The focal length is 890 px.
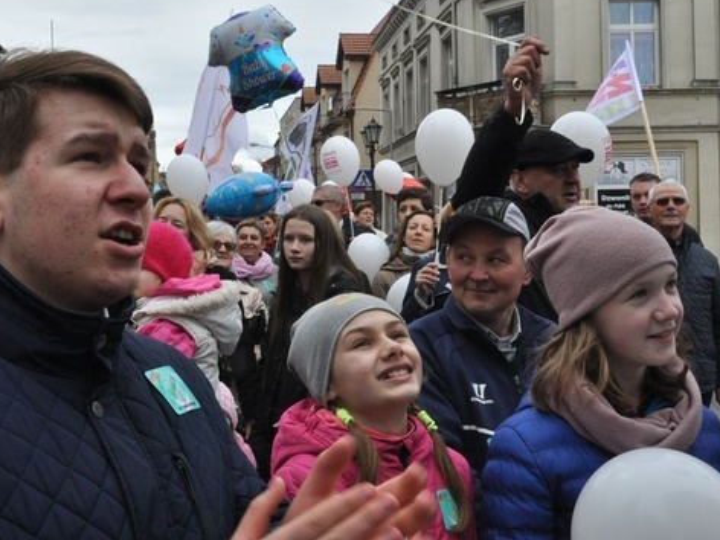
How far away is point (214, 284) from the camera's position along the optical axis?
12.6ft

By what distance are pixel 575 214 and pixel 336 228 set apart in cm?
251

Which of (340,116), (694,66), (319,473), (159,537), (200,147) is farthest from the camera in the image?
(340,116)

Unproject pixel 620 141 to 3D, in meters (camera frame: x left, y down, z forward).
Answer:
(-6.10, -3.04, 21.15)

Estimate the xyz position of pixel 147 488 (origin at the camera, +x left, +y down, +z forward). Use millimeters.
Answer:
(350, 360, 1451)

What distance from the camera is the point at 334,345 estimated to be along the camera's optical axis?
268 cm

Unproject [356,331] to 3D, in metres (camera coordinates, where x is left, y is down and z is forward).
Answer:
(0.01, 0.19, 2.68)

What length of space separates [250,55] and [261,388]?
509 cm

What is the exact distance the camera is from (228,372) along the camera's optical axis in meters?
4.88

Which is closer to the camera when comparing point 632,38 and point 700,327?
point 700,327

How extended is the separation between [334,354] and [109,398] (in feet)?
3.98

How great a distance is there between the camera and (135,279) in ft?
5.04

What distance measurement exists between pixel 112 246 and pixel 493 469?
1.21m

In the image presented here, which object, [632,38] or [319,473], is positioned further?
[632,38]

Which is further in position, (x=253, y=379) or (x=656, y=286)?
(x=253, y=379)

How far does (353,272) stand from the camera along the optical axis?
16.1 ft

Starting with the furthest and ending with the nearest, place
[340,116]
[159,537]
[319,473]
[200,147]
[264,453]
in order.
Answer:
[340,116] → [200,147] → [264,453] → [159,537] → [319,473]

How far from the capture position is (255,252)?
6.93 meters

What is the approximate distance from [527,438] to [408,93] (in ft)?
96.6

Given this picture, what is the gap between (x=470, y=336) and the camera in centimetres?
296

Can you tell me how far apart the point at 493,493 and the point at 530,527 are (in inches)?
4.8

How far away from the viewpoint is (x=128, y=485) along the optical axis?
142cm

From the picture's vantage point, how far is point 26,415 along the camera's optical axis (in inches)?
54.1
